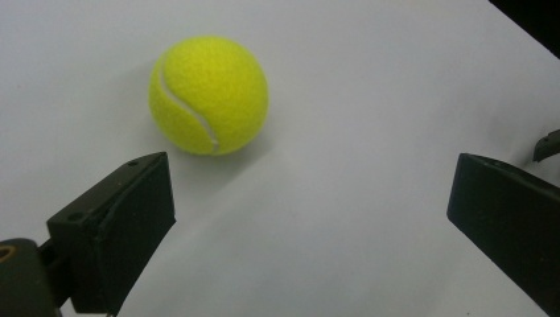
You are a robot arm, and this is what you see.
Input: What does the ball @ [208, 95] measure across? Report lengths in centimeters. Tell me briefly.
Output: A gripper closing on the ball @ [208, 95] needs an opening of about 6.2 centimeters.
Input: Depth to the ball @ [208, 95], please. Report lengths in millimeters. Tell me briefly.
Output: In this image, the depth of the ball @ [208, 95] is roughly 134 millimeters.
